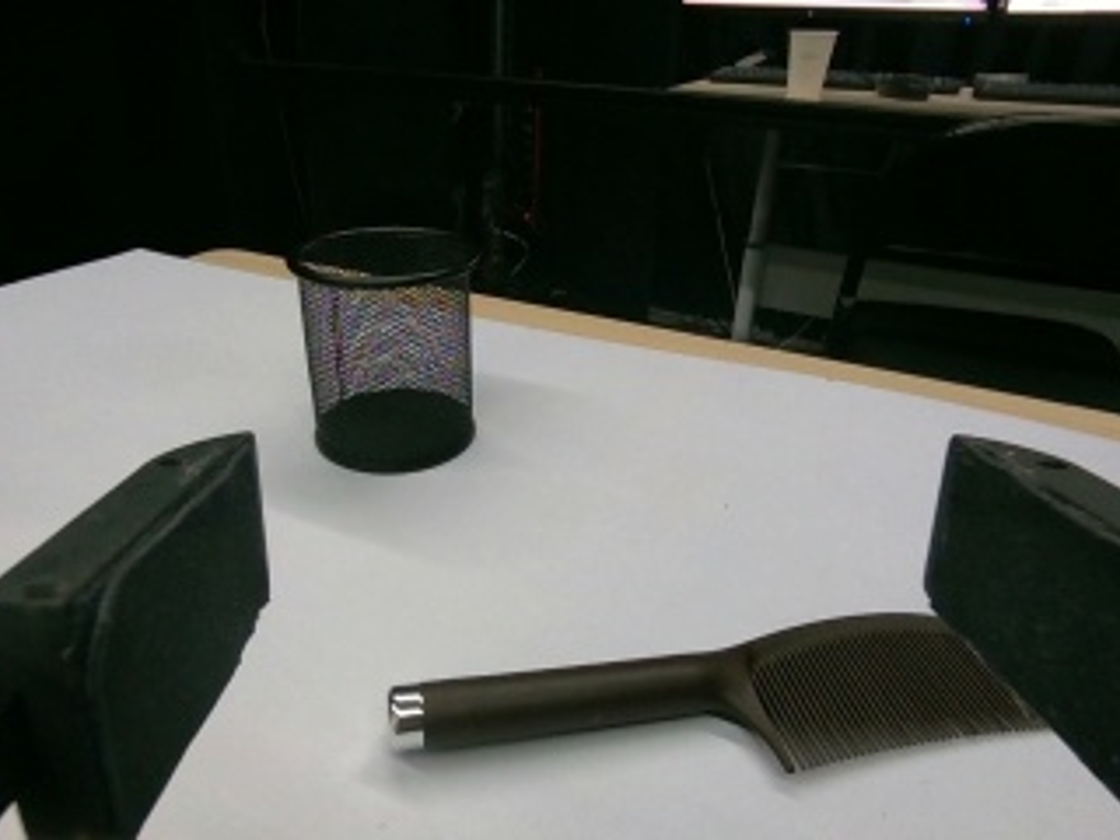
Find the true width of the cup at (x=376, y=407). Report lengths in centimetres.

Something like 7.2cm.

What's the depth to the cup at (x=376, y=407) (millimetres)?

Somewhere near 352mm.

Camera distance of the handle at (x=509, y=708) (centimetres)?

That's 22.3cm.

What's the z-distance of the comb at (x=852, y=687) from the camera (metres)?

0.242m.

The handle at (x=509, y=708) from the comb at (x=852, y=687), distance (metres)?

Roughly 0.111m.

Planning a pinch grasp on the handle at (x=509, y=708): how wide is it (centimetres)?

roughly 1.8cm

